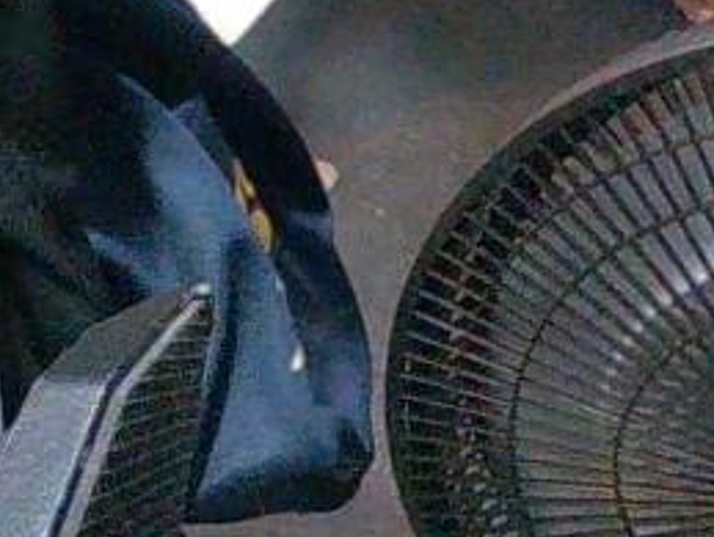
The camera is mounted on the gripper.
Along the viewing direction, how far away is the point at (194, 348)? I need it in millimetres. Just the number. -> 108
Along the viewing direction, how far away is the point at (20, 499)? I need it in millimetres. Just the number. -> 81
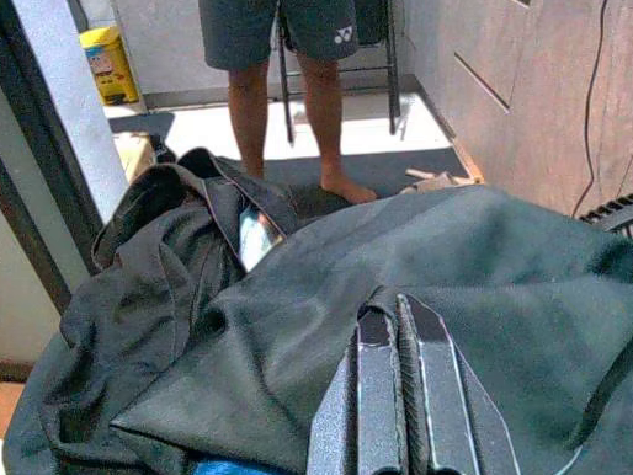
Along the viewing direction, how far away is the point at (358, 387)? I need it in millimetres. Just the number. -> 75
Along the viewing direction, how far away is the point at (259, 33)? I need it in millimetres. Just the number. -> 1138
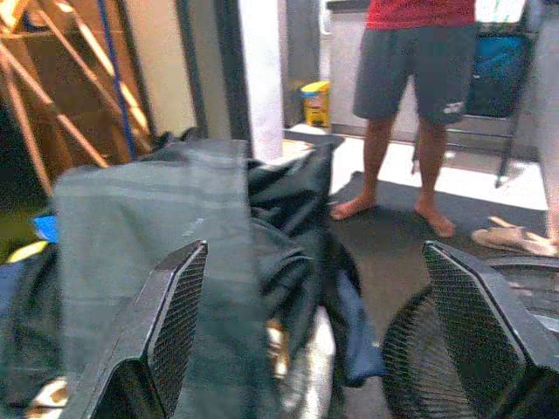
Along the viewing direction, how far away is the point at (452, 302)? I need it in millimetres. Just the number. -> 97
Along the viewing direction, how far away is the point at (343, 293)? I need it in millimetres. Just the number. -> 352
